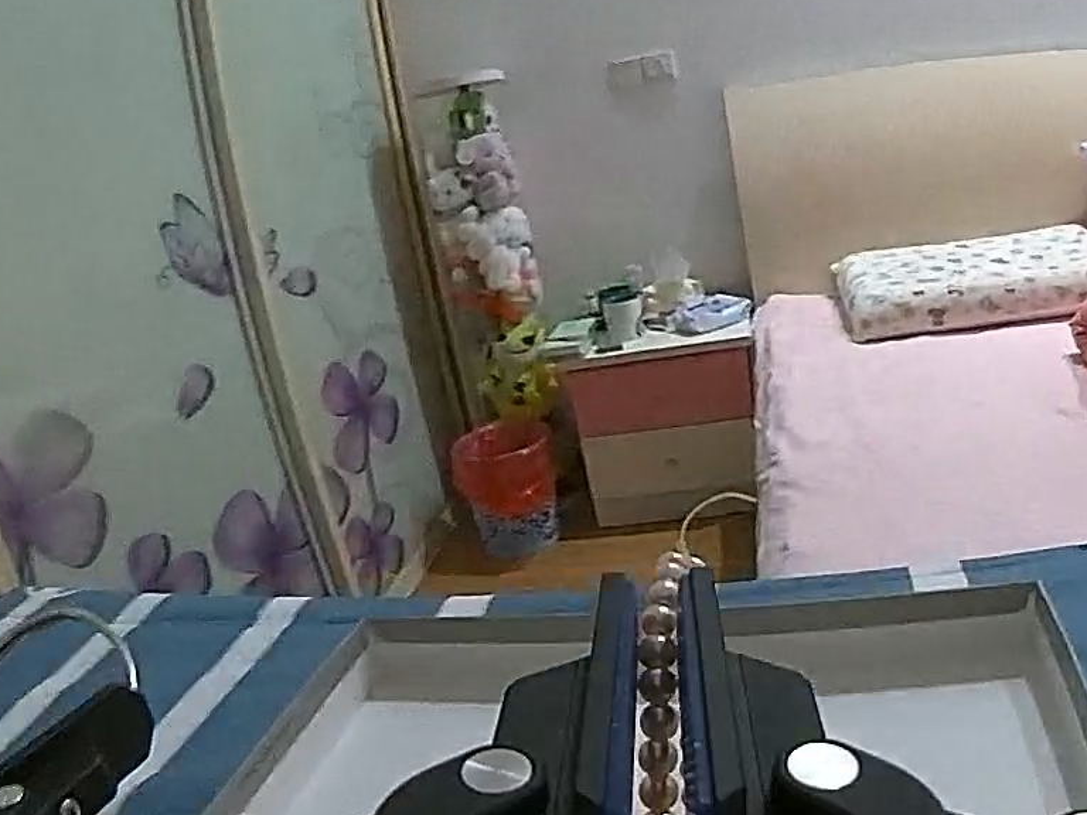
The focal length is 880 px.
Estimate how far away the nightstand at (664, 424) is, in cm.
220.0
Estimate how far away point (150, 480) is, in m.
1.236
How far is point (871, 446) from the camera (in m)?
1.343
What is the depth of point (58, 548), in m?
1.004
